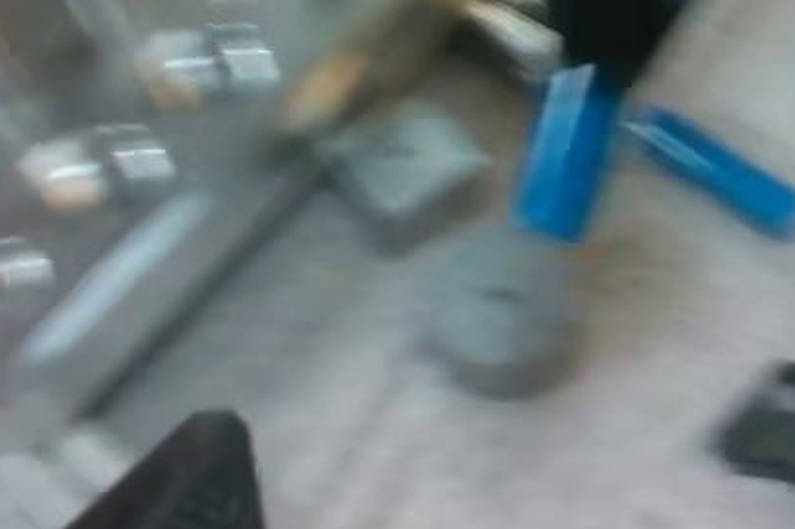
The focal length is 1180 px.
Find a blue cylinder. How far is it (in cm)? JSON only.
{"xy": [566, 152], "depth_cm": 24.3}
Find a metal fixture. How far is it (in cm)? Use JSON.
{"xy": [100, 137], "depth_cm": 38.1}
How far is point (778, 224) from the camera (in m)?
0.400
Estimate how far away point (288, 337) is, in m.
0.399
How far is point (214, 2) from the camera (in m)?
0.408
